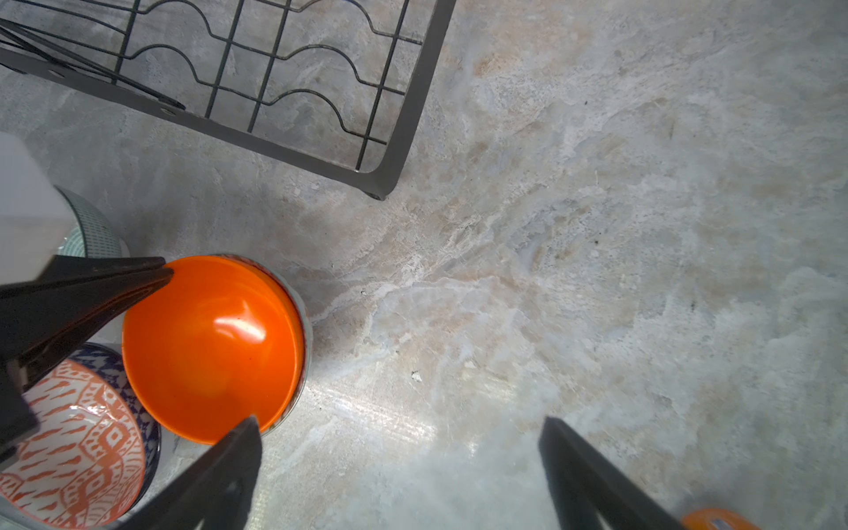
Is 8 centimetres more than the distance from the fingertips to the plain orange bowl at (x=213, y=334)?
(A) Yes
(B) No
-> (B) No
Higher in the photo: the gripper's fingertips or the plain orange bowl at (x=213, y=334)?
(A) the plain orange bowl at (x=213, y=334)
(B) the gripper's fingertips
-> (A) the plain orange bowl at (x=213, y=334)
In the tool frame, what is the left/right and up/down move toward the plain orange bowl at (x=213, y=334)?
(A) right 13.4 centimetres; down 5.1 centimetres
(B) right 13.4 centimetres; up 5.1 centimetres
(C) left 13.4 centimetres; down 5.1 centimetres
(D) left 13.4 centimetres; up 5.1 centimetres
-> (C) left 13.4 centimetres; down 5.1 centimetres
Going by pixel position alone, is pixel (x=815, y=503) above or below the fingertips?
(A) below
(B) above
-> (A) below
